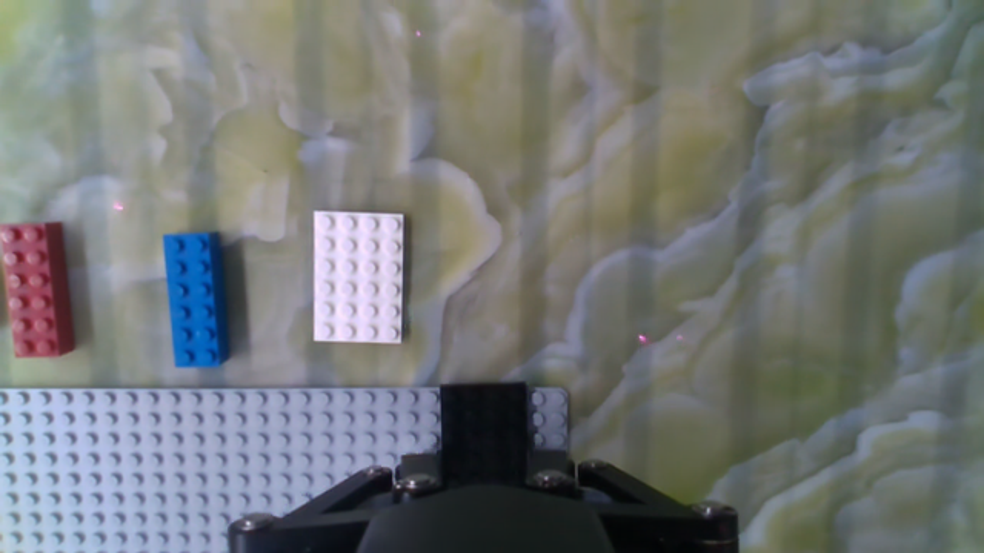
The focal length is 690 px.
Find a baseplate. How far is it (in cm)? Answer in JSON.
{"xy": [139, 467], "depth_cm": 26.2}
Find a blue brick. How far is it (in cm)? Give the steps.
Location: (192, 251)
Edge pixels: (191, 234), (203, 366)
Span in the image = √((203 - 191)² + (366 - 234)²) = 133 px
True span ≈ 4.6 cm
Distance = focal length · true span / span in the image = 690 · 4.6 / 133 = 23.9 cm
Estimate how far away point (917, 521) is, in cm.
27.0
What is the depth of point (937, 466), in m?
0.267
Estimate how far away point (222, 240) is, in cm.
25.2
